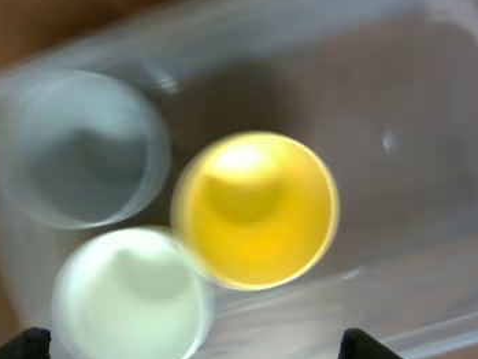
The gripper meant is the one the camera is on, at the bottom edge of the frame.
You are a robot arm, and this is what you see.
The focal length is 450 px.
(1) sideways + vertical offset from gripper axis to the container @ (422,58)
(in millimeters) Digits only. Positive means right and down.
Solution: 153, -25
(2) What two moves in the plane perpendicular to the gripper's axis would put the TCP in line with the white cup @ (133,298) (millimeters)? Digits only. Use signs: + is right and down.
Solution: -29, 77
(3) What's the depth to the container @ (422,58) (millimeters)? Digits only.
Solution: 290
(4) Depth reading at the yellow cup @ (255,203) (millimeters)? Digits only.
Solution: 235
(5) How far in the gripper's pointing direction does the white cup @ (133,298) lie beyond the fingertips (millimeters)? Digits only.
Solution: 113
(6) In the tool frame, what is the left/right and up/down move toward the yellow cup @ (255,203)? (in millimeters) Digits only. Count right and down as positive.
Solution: 35, 35
